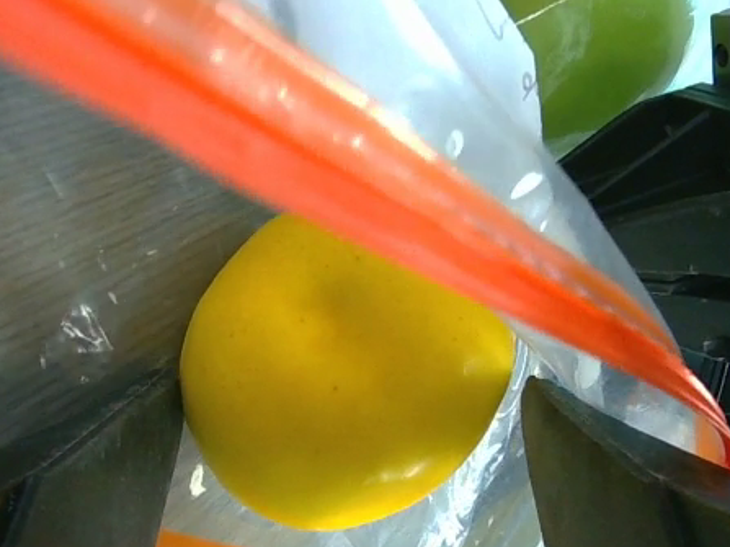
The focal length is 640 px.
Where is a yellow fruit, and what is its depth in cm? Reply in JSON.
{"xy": [343, 379], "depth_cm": 12.7}
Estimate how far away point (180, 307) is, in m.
0.15
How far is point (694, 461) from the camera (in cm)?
9.3
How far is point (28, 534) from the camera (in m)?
0.08
